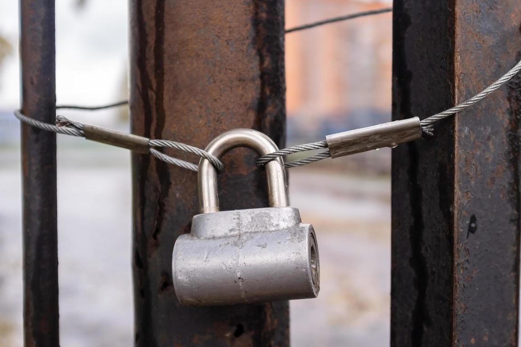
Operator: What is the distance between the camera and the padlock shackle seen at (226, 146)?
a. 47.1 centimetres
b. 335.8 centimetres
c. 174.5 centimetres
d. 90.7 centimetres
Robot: a. 47.1 centimetres
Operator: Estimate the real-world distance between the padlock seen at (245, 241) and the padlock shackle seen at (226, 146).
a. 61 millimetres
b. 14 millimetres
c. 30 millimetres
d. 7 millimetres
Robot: a. 61 millimetres
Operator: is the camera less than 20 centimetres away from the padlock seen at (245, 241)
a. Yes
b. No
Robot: b. No
